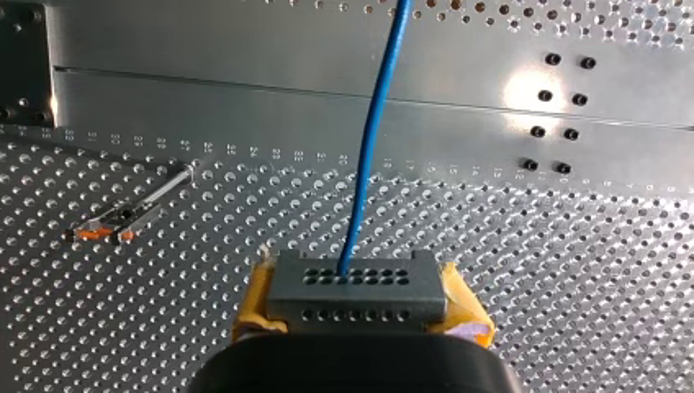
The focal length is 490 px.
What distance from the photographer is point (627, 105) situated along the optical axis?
426mm

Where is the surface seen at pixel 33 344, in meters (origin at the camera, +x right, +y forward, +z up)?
(-0.316, 0.495, -0.134)

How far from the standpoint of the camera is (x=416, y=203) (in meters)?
0.46

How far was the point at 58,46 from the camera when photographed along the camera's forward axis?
1.343 ft

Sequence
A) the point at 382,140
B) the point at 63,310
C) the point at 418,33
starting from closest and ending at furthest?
the point at 418,33 → the point at 382,140 → the point at 63,310

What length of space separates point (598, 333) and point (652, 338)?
5.5 centimetres

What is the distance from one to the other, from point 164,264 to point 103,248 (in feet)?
0.19

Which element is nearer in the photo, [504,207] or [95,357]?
[504,207]

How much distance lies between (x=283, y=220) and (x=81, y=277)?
0.20 m

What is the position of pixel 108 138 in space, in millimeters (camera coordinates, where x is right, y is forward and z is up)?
(-210, 432, 63)

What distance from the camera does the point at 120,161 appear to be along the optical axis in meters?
0.44

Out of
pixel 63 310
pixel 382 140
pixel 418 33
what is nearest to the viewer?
pixel 418 33

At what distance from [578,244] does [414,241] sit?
0.15 m

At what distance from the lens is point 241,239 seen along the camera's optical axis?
0.46 m

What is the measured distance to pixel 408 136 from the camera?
433 millimetres

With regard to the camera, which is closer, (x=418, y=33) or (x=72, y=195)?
(x=418, y=33)

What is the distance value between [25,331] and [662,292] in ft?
2.06

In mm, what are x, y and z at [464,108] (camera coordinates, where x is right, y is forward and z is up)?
(99, 427, 88)

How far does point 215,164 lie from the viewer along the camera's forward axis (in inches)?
17.34

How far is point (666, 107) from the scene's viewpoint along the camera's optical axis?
1.402 feet

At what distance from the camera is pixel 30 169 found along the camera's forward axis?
440 millimetres

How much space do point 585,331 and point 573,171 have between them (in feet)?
0.55

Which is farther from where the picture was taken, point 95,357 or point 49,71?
point 95,357
